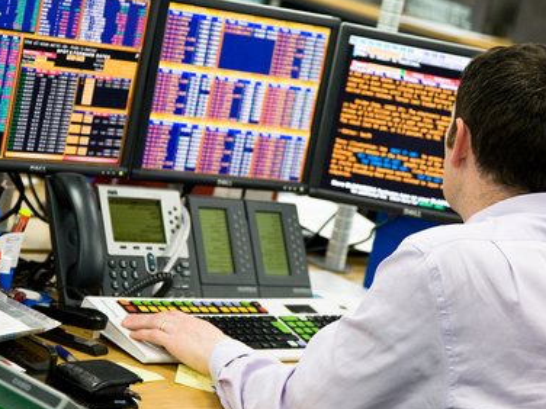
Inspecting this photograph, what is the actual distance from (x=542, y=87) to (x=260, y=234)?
0.78 m

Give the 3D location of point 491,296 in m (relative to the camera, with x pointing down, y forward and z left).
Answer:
(0.12, 1.15, -0.28)

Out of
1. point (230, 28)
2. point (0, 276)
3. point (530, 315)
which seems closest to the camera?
point (530, 315)

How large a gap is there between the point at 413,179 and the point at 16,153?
87 centimetres

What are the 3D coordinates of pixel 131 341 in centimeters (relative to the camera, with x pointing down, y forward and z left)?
(22, 148, 23)

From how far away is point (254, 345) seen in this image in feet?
5.08

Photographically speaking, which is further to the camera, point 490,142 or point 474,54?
point 474,54

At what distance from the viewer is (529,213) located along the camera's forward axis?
128cm

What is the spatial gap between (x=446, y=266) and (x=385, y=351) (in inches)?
5.2

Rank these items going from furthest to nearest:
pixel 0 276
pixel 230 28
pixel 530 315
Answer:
pixel 230 28 → pixel 0 276 → pixel 530 315

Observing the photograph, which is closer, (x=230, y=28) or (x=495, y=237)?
(x=495, y=237)

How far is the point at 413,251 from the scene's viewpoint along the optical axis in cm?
117

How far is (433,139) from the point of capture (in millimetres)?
2051

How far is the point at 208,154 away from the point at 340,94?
331mm

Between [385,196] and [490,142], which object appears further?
[385,196]

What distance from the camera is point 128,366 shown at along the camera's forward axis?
1.44 m

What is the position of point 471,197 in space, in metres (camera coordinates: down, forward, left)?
(-0.01, 1.34, -0.29)

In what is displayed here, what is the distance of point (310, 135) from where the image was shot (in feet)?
6.62

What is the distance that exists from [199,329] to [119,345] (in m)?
0.14

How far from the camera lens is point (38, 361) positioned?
1.27m

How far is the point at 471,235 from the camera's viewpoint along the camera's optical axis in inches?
47.1

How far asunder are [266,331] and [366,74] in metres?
0.68

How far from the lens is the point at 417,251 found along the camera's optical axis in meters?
1.17
